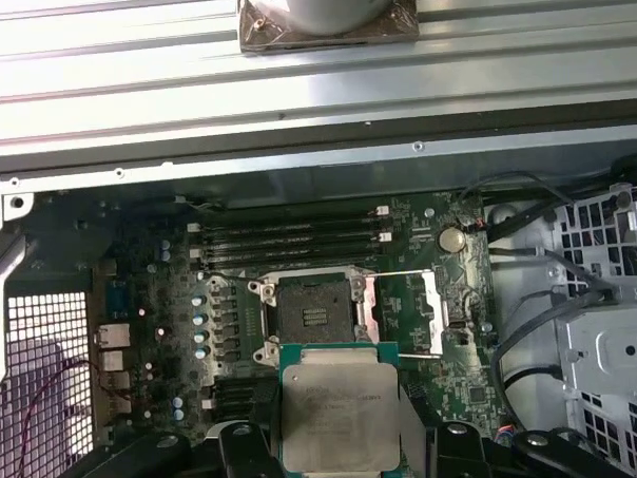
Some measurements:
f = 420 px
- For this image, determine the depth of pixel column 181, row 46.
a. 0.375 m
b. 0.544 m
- a. 0.375 m
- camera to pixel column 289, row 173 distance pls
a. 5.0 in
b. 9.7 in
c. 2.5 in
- b. 9.7 in
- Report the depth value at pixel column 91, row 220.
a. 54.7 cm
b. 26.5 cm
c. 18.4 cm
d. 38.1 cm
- b. 26.5 cm
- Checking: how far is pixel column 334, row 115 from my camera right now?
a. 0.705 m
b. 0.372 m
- b. 0.372 m
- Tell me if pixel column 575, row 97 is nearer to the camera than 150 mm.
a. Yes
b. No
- b. No
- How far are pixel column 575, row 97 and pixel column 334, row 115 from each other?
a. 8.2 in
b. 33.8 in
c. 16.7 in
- a. 8.2 in
